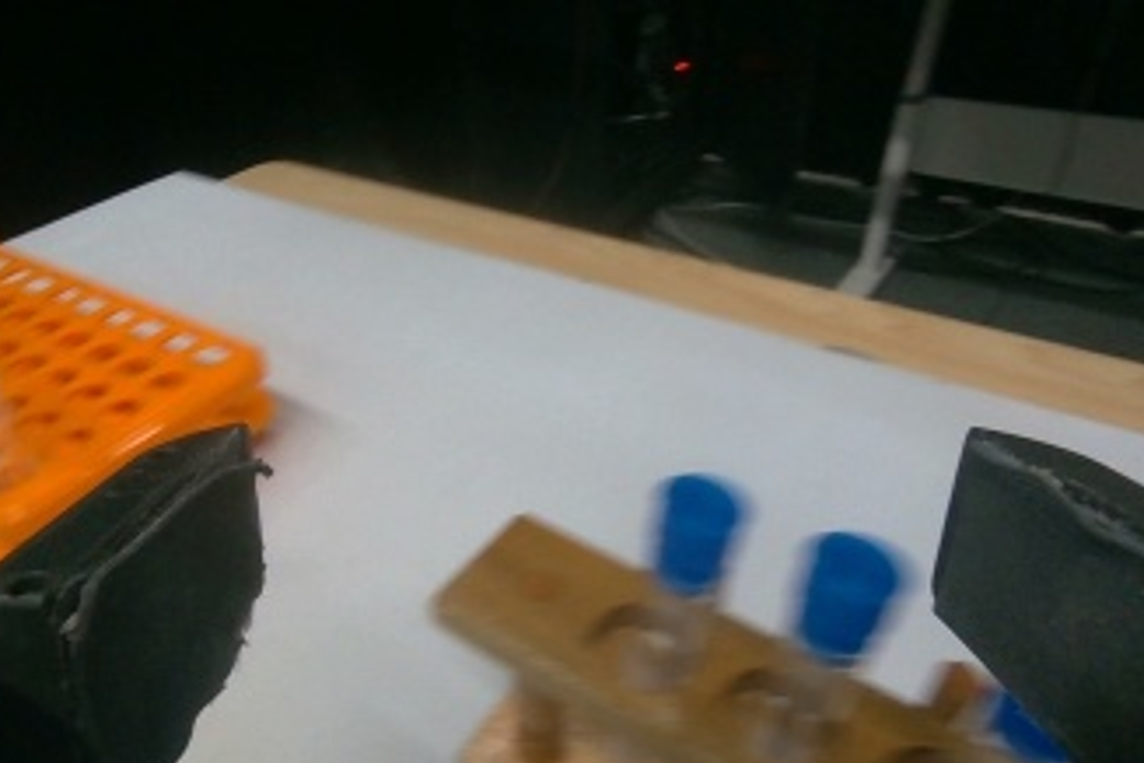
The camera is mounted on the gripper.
Between the blue-capped test tube at pixel (697, 498) and the orange rack at pixel (117, 376), the distance is 27.3cm.
The length of the blue cap at pixel (851, 579) is about 2.2cm.
